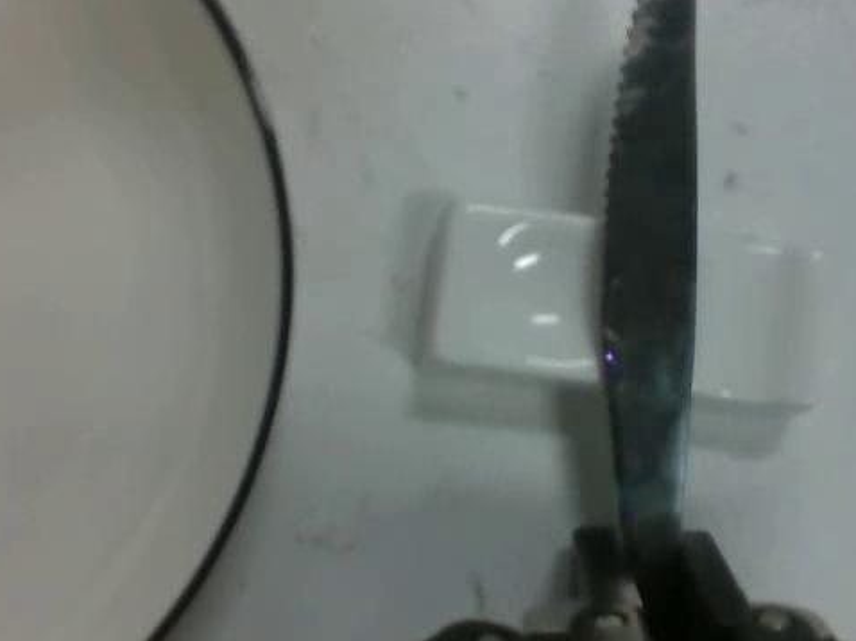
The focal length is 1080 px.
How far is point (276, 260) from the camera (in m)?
0.176
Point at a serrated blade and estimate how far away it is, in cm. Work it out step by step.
Position in the image: (650, 205)
Edges: (604, 268), (695, 268)
Span in the image = 695 − 604 = 91 px
Physical span ≈ 1.5 cm
Distance from the camera = focal length × physical span / span in the image = 1080 × 1.5 / 91 = 17.8 cm
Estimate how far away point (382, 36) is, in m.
0.202
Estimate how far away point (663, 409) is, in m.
0.177
